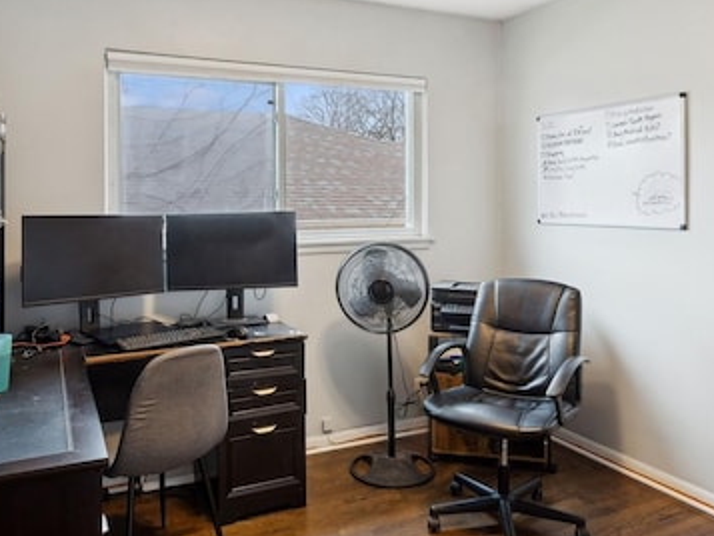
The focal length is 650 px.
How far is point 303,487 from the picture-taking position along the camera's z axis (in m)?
2.95

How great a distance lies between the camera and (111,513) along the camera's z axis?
290cm

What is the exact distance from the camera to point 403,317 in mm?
3210

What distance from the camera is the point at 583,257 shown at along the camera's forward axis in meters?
3.55

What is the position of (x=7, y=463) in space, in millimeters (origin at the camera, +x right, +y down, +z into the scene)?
(-772, 426, 1445)

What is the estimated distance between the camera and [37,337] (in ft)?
8.74

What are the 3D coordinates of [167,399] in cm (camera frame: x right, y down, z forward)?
(-63, 43, 216)

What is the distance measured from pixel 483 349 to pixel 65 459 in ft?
6.88

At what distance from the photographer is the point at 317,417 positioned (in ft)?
11.8

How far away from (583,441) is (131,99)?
2.95m

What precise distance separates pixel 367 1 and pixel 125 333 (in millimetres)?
2184

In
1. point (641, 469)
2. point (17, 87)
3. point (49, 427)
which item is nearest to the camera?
point (49, 427)

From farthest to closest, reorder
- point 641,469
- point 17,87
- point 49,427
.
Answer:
point 641,469
point 17,87
point 49,427

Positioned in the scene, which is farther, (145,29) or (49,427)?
(145,29)

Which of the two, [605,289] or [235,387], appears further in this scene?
[605,289]

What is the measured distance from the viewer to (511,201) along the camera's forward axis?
401 centimetres

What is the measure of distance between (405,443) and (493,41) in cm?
248

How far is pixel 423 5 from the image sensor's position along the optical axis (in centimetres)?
361

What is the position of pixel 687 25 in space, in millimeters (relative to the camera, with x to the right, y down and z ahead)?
(1477, -1093, 2860)

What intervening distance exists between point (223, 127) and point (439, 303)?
1471 mm

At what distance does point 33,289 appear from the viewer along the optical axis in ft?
8.50

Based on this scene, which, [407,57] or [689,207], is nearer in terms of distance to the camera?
[689,207]

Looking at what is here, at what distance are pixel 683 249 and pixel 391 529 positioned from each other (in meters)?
1.79
